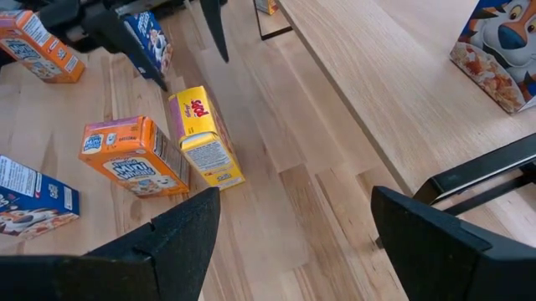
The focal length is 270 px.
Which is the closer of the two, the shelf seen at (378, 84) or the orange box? shelf
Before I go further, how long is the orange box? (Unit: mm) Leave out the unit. 132
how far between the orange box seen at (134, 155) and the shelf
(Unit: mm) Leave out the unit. 249
